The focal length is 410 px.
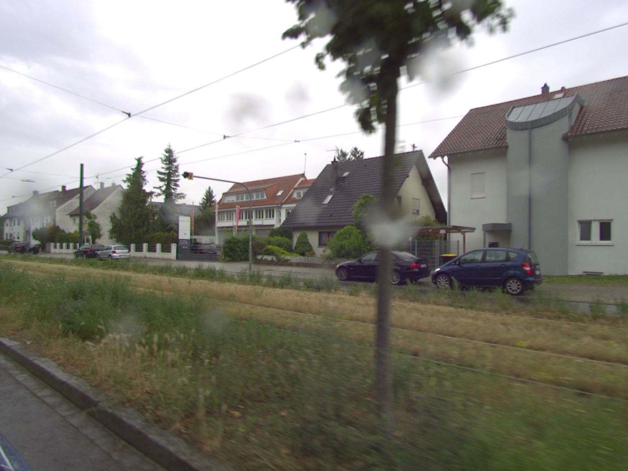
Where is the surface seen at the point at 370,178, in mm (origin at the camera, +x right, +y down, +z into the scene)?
(4702, -4535, 34115)

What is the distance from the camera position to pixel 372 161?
119 ft

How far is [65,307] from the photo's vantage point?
26.4 feet

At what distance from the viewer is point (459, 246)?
74.0 feet

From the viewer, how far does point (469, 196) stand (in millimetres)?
24658

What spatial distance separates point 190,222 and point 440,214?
23.7m

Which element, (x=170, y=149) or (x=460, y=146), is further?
(x=170, y=149)

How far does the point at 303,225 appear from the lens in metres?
33.9

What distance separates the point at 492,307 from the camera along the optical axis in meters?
9.93

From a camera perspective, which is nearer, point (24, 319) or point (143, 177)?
point (24, 319)

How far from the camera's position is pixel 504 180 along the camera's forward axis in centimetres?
2325

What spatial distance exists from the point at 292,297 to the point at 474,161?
17305mm

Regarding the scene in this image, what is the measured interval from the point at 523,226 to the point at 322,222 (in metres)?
15.3

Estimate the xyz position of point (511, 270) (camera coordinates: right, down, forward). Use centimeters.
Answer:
(674, 117, 1400)

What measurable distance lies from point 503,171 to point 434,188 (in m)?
11.8

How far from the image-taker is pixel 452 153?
81.1ft

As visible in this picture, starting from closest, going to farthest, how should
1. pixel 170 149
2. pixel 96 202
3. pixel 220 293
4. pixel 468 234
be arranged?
pixel 220 293 → pixel 468 234 → pixel 170 149 → pixel 96 202

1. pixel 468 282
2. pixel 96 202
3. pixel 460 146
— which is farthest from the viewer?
pixel 96 202

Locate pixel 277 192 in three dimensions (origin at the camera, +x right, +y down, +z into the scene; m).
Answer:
(-6.03, -7.05, 69.18)

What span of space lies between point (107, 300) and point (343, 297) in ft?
22.8

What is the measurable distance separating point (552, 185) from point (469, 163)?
5303mm

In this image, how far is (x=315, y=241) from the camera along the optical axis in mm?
33166

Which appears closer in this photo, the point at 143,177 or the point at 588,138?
the point at 588,138
